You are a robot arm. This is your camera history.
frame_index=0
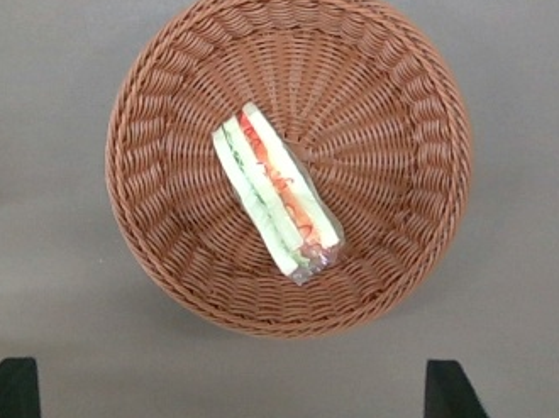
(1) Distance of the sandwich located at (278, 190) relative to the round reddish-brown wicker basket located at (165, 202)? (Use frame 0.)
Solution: approx. 12.6 centimeters
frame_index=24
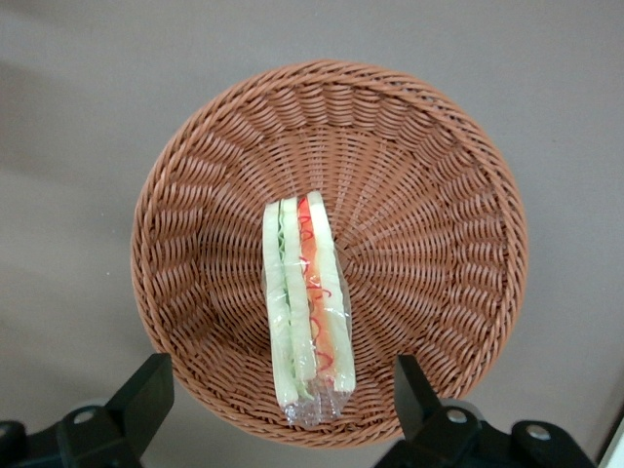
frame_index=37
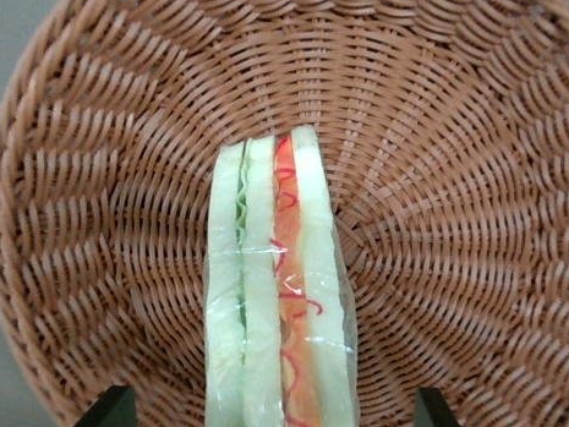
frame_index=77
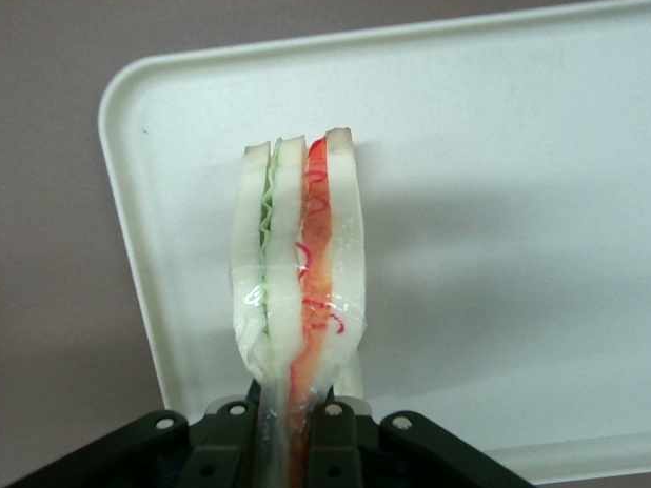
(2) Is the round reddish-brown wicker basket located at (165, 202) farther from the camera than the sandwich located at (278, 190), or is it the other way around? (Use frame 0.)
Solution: the round reddish-brown wicker basket
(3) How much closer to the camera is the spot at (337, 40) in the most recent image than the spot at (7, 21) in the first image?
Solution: 35.3 centimeters
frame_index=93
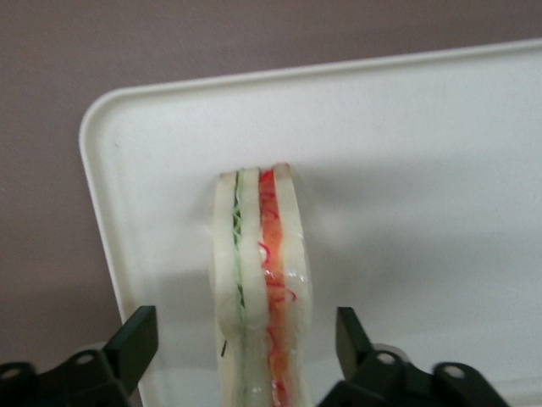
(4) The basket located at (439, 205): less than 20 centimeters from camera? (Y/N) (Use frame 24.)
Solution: N
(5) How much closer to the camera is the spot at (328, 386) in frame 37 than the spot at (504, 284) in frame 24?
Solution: 13.0 centimeters
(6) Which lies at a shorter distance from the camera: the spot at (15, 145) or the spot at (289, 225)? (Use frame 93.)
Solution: the spot at (289, 225)
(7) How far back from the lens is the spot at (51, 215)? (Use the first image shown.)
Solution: approx. 59.4 centimeters
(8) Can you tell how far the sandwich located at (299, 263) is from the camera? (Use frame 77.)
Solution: approx. 13.1 centimeters
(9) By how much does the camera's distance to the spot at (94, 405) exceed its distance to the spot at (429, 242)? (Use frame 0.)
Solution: approx. 8.8 centimeters
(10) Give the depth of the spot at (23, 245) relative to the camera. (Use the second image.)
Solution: approx. 33.0 centimeters
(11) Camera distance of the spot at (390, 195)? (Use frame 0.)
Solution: approx. 57.5 centimeters
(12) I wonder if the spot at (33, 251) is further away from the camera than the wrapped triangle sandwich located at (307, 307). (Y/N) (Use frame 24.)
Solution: Y
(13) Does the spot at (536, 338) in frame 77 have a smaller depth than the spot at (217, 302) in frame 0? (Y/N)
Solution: Y
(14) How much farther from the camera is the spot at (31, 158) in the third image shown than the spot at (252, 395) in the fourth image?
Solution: 8.3 centimeters
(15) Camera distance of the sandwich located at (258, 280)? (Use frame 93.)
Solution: approx. 15.0 centimeters
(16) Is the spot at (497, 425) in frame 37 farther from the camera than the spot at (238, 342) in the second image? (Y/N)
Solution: N
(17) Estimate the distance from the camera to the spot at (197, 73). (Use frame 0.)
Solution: approx. 55.2 centimeters
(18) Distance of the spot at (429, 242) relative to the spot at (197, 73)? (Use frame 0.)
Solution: approx. 24.1 centimeters
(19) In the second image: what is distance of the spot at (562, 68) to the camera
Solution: approx. 31.1 centimeters
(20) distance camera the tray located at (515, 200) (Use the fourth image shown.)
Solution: approx. 22.4 centimeters
